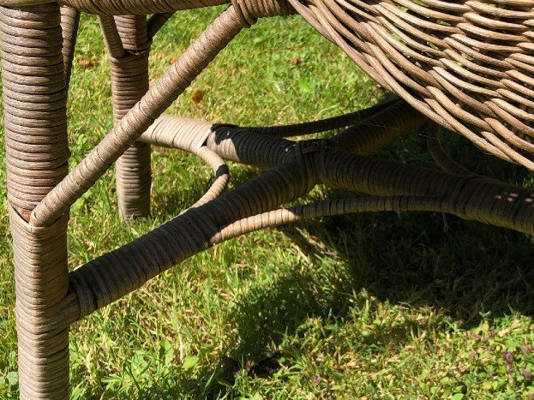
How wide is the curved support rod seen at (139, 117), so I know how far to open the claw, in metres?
The curved support rod seen at (139, 117): about 0.016 metres.
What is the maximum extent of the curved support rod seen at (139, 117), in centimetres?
20.3 centimetres.
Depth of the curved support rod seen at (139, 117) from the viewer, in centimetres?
It's 102.3 centimetres away.
